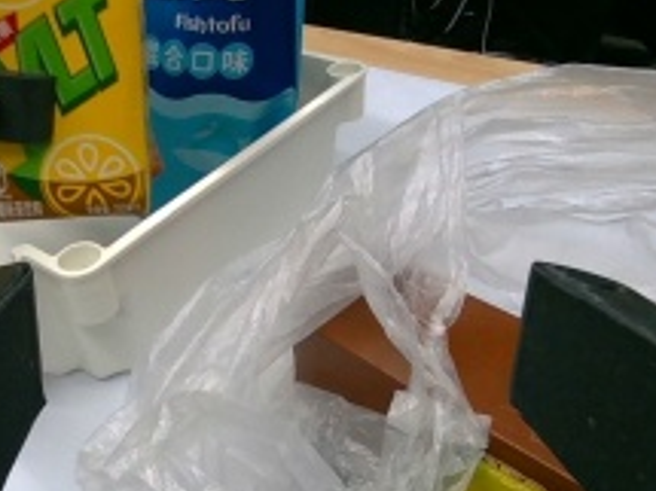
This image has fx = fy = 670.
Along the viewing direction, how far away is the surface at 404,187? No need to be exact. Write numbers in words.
Twenty-three centimetres
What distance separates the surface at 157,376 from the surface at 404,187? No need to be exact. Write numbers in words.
Ten centimetres
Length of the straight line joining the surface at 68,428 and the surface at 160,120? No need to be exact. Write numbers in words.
Fifteen centimetres
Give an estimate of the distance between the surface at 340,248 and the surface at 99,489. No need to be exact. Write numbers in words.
Ten centimetres
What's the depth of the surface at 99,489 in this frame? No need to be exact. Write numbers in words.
Seventeen centimetres
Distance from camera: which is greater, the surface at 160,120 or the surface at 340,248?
The surface at 160,120
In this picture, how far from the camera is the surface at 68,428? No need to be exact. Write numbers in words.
Twenty-six centimetres
